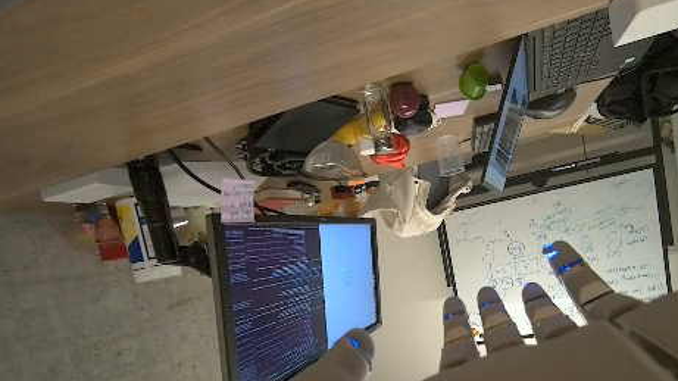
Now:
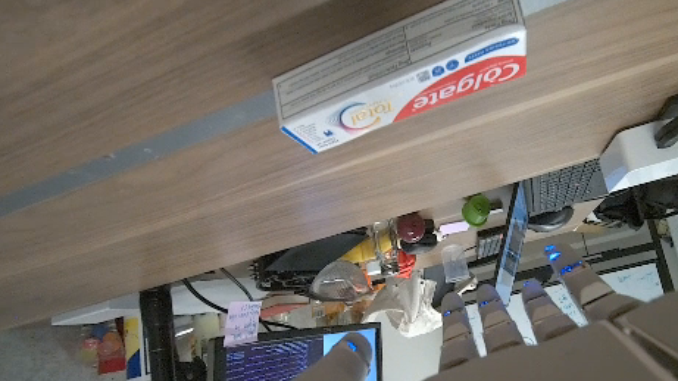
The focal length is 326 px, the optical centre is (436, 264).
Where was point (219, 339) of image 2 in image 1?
[216, 215]
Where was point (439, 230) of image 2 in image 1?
[434, 110]
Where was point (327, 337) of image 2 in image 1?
[323, 227]
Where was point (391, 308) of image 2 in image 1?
[386, 207]
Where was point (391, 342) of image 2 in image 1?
[387, 243]
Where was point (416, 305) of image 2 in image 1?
[411, 205]
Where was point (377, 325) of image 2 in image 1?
[371, 222]
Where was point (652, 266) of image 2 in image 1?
[648, 172]
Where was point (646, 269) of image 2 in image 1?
[642, 175]
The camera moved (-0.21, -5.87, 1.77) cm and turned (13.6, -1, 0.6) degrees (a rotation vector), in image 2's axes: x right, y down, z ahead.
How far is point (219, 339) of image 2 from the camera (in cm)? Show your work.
In image 1: (216, 215)
Lens distortion: small, but non-square pixels can throw off triangulation
Depth: about 59.4 cm
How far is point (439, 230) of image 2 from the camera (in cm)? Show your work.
In image 1: (434, 110)
Lens distortion: small, but non-square pixels can throw off triangulation
Depth: about 76.2 cm
